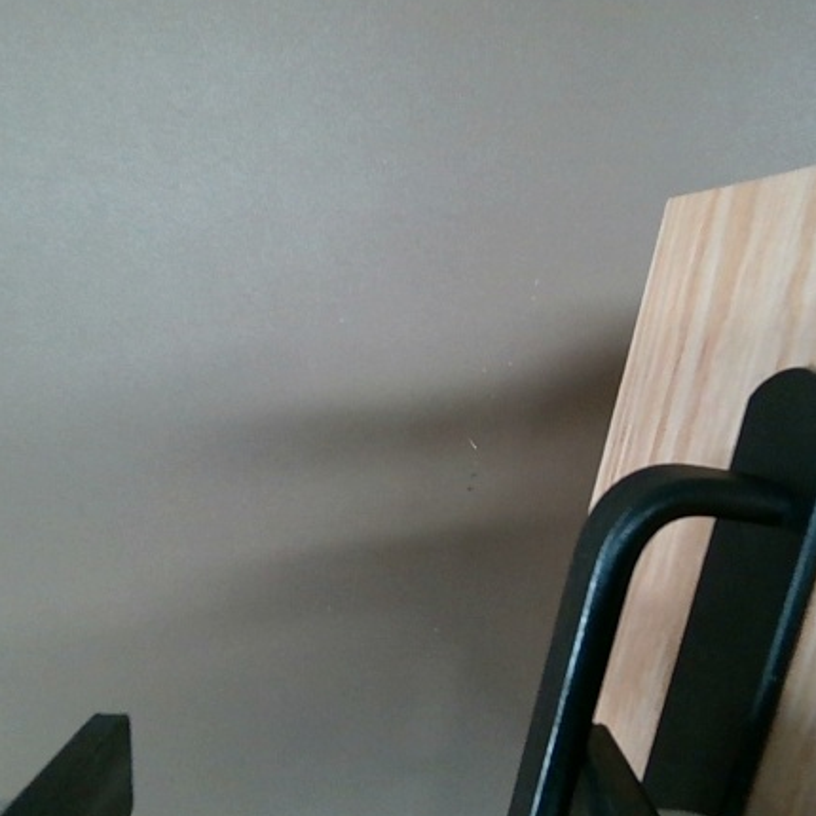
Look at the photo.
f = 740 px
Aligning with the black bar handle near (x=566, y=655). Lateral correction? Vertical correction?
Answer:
right 0.042 meters, then up 0.023 meters
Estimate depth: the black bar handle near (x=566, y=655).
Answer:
0.130 meters
